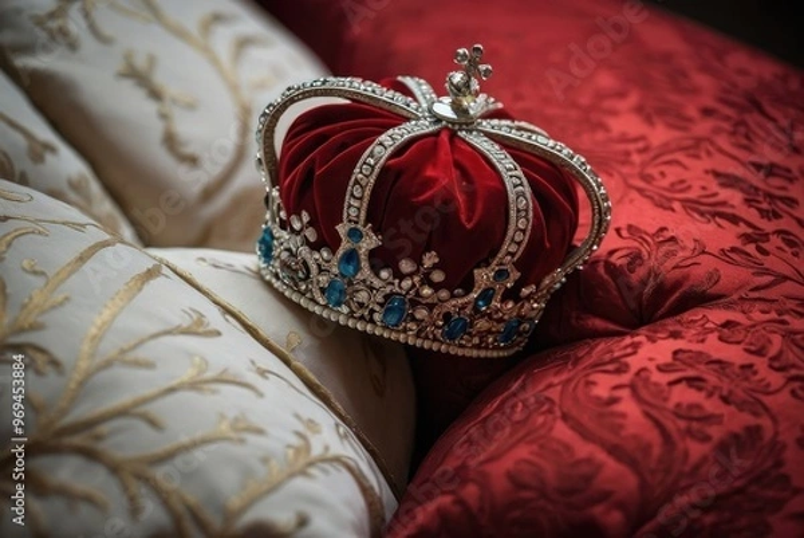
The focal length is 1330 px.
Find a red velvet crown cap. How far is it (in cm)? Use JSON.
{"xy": [424, 195], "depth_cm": 77.0}
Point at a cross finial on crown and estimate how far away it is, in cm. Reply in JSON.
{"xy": [465, 89], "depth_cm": 82.1}
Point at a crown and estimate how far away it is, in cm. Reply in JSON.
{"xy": [424, 278], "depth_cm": 79.2}
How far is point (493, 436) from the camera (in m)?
0.732
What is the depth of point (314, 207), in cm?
80.1
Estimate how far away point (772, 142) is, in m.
0.947
